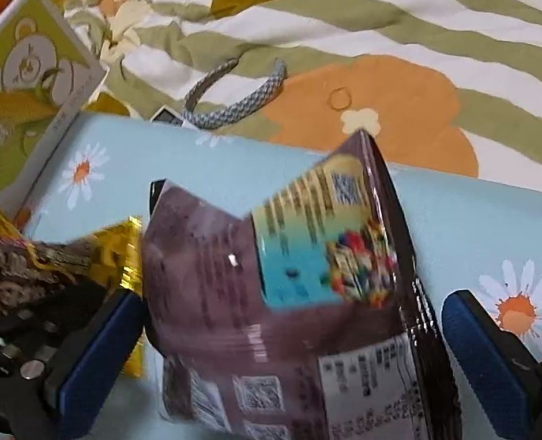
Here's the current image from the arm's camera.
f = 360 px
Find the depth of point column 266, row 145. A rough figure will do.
Approximately 21 cm
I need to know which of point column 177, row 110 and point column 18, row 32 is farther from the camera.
Point column 177, row 110
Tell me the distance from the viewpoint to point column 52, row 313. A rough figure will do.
Approximately 13 cm
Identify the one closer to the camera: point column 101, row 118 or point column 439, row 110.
Point column 101, row 118
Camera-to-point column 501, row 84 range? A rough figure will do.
Approximately 36 cm
